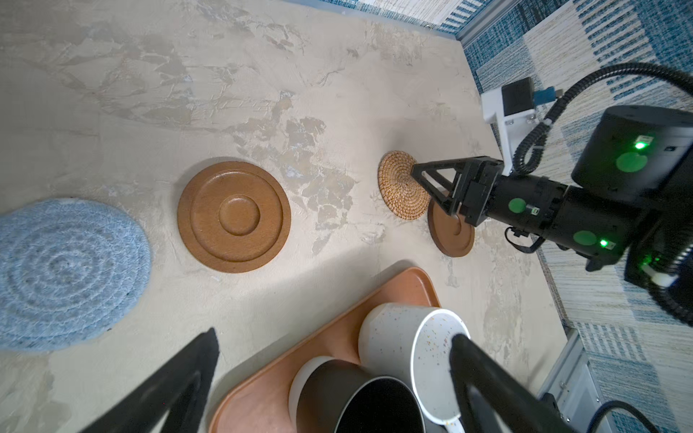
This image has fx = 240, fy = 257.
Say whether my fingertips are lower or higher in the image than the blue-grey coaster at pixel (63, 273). Lower.
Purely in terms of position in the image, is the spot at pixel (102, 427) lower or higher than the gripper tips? Lower.
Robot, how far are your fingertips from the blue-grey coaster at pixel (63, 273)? 221 mm.
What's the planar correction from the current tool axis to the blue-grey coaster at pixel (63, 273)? 201 mm left, 35 mm down.
